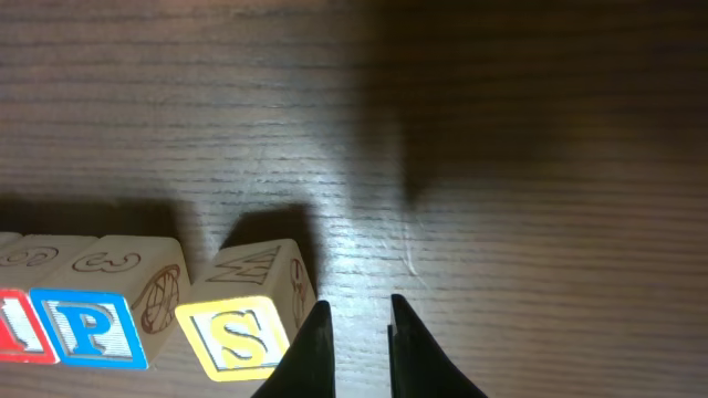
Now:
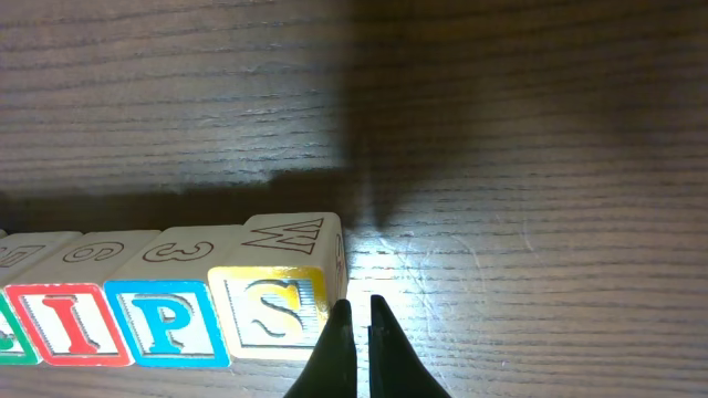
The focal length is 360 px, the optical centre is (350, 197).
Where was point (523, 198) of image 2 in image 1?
[406, 228]
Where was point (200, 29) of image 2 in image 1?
[112, 61]
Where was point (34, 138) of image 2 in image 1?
out of view
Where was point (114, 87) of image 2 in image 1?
[33, 106]
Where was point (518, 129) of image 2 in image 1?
[398, 169]
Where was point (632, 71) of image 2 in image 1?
[493, 126]
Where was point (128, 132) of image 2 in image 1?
[49, 147]
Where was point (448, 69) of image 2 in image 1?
[334, 112]
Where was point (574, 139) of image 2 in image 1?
[448, 181]
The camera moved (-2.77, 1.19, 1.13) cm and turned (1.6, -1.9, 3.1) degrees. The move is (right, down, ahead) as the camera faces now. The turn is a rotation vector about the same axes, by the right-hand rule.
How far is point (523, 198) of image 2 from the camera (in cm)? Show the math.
In image 1: (406, 228)
Lens distortion: small
With the camera's turn undone = (406, 228) rotated by (-1.6, 1.9, -3.1) degrees = (420, 235)
Parallax in x = 420 - 523 = -103 px
Pixels from centre = 420 - 350 = 70 px
Depth = (focal length · move right - pixels from centre · move ahead) / parallax = (360 · (-2.77) - 70 · 1.13) / (-103) = (-997.2 - 79.1) / (-103) = -1076.3 / (-103) = 10.4 cm
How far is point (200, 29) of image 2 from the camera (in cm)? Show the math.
In image 1: (112, 61)
Lens distortion: small
With the camera's turn undone = (112, 61) rotated by (-1.6, 1.9, -3.1) degrees = (124, 87)
Parallax in x = 124 - 200 = -76 px
Pixels from centre = 124 - 350 = -226 px
Depth = (focal length · move right - pixels from centre · move ahead) / parallax = (360 · (-2.77) - (-226) · 1.13) / (-76) = (-997.2 - (-255.38)) / (-76) = -741.82 / (-76) = 9.8 cm
